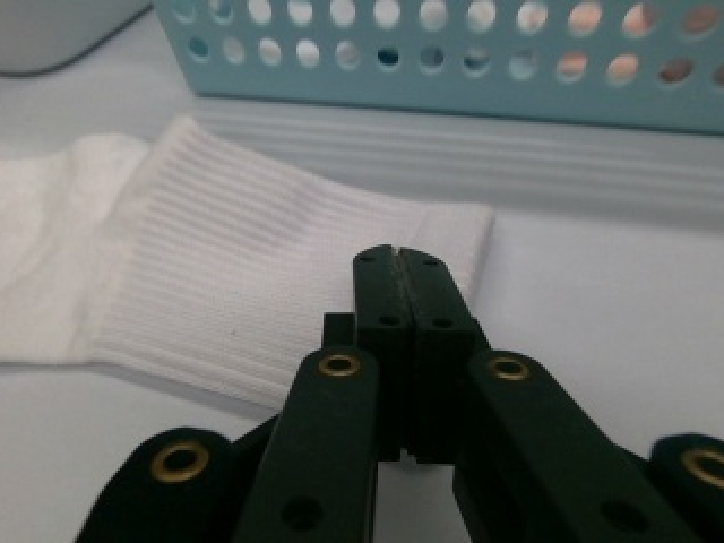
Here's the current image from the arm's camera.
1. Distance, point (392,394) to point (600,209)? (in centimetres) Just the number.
10.3
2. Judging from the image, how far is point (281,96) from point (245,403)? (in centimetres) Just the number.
12.7
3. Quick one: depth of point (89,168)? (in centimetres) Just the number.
17.1
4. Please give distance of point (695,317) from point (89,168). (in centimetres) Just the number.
19.1
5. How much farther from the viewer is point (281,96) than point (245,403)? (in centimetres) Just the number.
7.7
